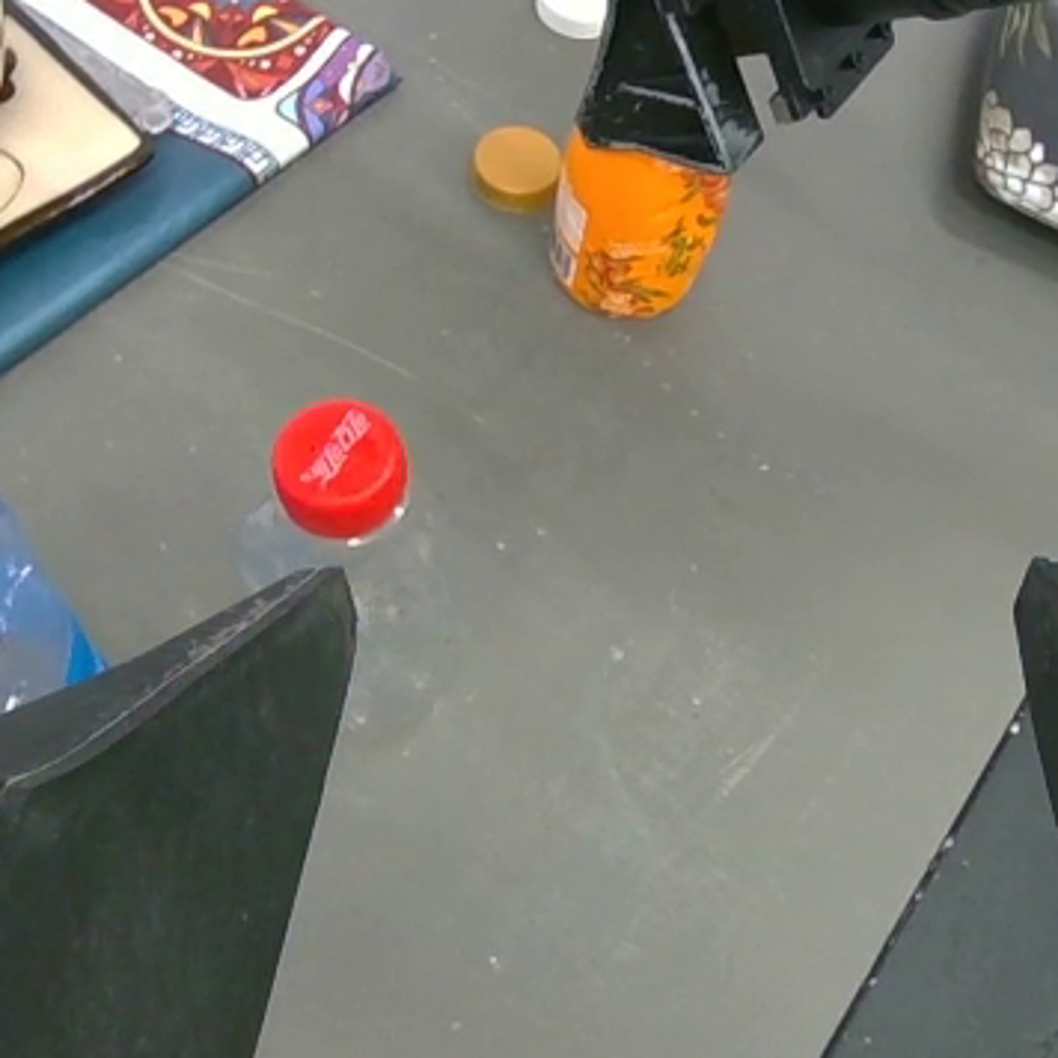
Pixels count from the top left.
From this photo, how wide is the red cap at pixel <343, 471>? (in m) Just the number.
0.029

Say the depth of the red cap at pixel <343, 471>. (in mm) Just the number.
261

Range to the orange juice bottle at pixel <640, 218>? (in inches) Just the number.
17.0

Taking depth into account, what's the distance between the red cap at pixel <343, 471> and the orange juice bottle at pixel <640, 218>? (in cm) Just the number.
20.3

